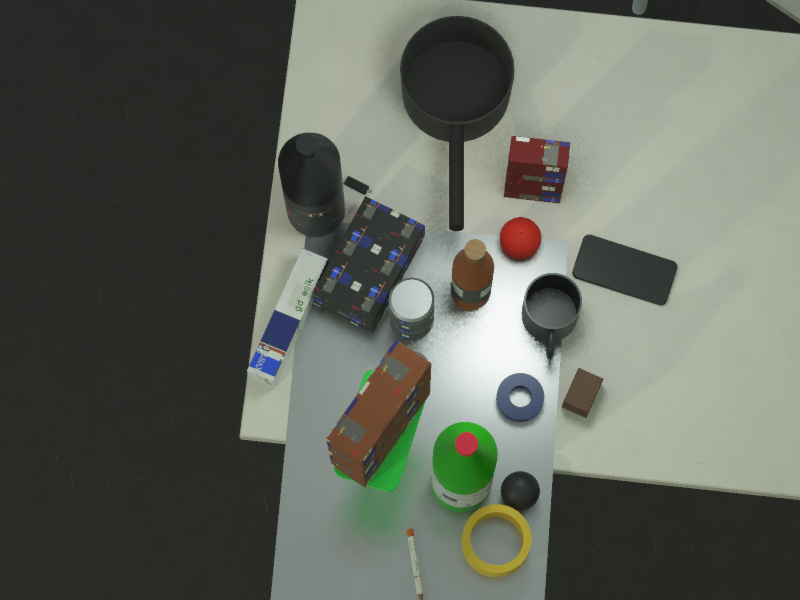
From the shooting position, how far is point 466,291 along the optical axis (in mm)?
3196

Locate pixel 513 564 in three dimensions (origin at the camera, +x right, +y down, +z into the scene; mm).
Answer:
(161, 376, 3158)

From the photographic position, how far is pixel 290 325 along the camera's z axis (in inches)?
127.78

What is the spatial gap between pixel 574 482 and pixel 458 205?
3.607ft

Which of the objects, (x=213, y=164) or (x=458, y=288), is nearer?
(x=458, y=288)

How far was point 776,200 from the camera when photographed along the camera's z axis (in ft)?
10.954

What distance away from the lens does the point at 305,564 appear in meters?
3.208

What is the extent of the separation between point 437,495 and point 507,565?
0.143 m

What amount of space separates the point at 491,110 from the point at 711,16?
1.166m

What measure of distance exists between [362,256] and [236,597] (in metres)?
1.093

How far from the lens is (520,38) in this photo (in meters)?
3.404

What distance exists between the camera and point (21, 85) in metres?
4.370

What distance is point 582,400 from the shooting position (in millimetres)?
3227

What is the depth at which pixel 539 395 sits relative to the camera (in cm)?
324.7

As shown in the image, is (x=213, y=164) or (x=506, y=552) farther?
(x=213, y=164)

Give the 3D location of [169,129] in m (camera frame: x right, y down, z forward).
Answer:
(-0.451, -0.334, 4.347)

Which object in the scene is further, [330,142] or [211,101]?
[211,101]
